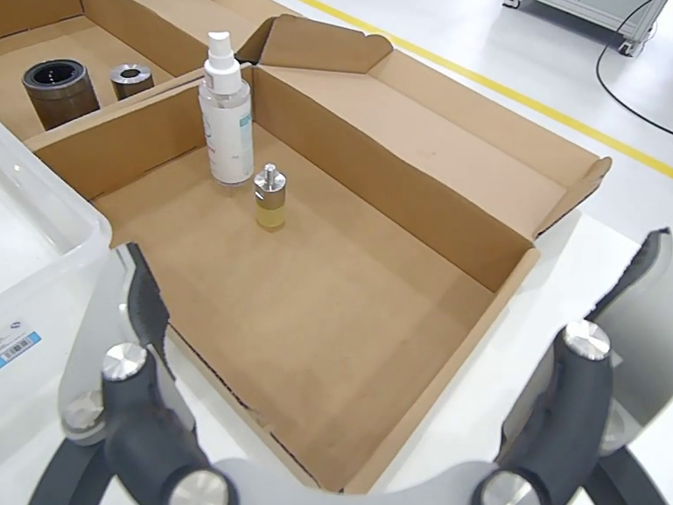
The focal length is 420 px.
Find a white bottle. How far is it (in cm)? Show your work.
Position in the image: (223, 94)
Endpoints: (201, 110), (250, 108)
Apparent size = √((250 − 201)² + (110 − 108)²) = 49 px
Physical size ≈ 3.9 cm
Depth = focal length × physical size ÷ apparent size = 420 × 3.9 ÷ 49 = 33.4 cm
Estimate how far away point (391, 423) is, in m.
0.272
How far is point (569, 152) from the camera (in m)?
0.506
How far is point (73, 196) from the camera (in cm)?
24.9
